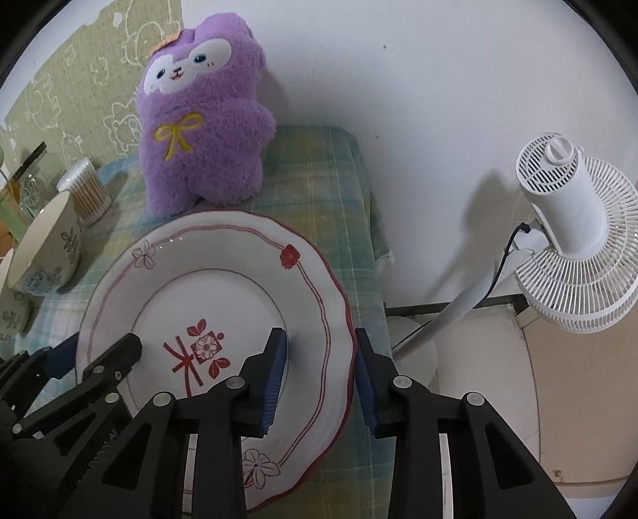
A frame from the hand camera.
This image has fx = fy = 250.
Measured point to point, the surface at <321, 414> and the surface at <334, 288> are 58 millimetres apart.
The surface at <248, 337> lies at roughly 132 millimetres from the camera.
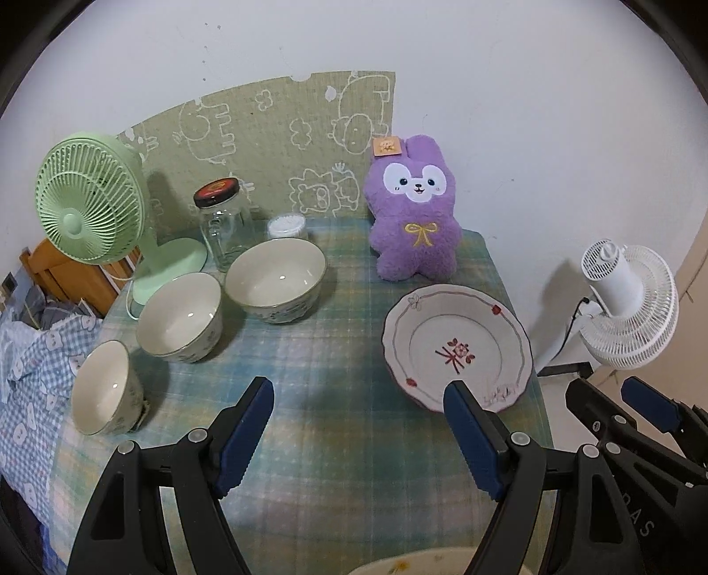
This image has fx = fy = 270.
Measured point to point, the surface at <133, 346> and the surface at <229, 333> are 183 millimetres apart.
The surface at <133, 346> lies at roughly 317 millimetres from the camera.
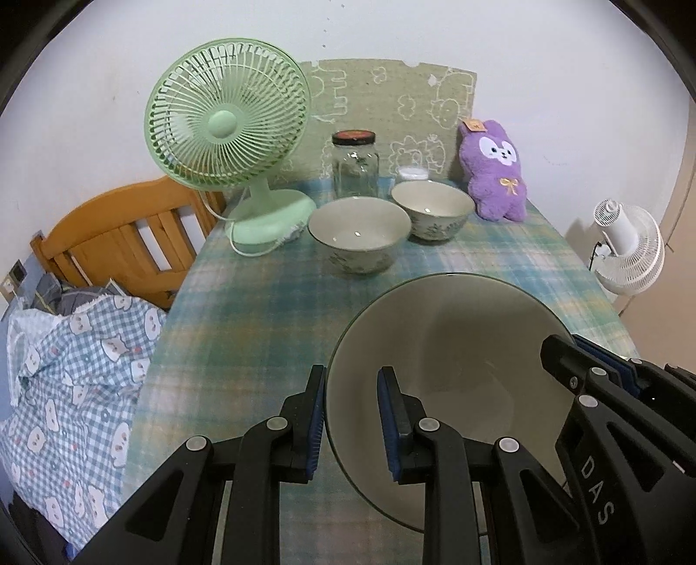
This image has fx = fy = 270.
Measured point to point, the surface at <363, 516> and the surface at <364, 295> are 244 millimetres apart.
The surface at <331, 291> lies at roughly 334 millimetres from the camera.
